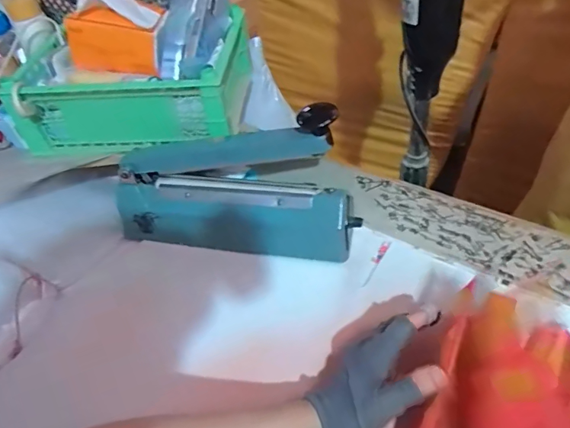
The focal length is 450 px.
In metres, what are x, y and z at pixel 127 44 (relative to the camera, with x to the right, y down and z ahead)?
(-0.210, -0.226, 0.601)

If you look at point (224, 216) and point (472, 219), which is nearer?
point (472, 219)

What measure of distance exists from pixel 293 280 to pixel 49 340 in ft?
0.964

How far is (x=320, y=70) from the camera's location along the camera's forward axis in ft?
3.164

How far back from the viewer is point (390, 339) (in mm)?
419

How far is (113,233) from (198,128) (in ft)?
0.640

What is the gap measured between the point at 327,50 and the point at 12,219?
0.658 metres

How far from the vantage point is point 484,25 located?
2.599ft

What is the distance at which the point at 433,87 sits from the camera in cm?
60.1

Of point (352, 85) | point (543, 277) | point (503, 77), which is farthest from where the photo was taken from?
point (352, 85)

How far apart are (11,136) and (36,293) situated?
21.4 cm

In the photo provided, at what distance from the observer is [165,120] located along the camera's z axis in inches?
22.65

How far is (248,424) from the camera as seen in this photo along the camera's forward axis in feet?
1.224

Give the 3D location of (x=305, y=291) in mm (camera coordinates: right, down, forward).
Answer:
(25, 93, 544)

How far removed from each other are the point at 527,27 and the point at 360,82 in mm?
303

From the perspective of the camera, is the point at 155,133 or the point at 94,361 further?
the point at 155,133

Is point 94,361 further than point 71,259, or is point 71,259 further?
point 71,259

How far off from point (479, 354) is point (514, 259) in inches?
7.03

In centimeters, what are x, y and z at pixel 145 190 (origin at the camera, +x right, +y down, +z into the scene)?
(-18.0, -3.0, 58.1)

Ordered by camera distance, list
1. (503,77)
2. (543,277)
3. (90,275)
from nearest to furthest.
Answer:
(543,277) → (90,275) → (503,77)

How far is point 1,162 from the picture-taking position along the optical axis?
608 millimetres

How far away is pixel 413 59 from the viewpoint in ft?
1.892

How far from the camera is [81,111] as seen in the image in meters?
0.579
